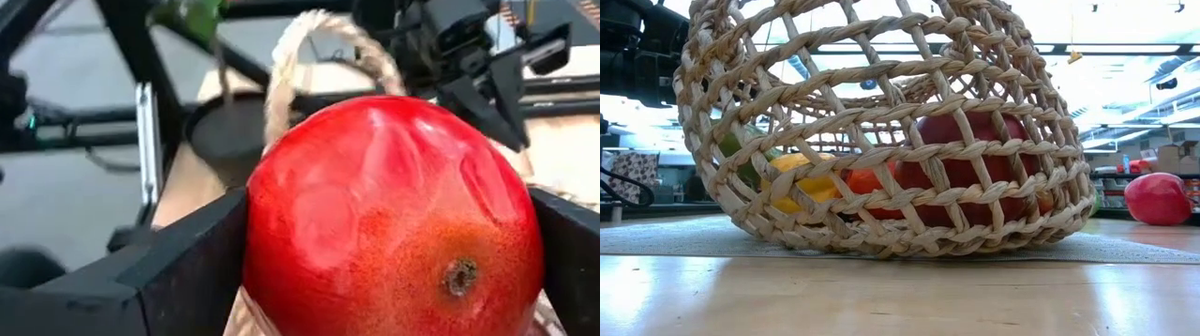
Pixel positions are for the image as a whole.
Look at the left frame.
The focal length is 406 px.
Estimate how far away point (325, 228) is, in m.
0.081
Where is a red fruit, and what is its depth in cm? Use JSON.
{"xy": [392, 233], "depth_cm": 7.9}
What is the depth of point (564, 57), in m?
0.380
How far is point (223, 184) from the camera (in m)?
0.499
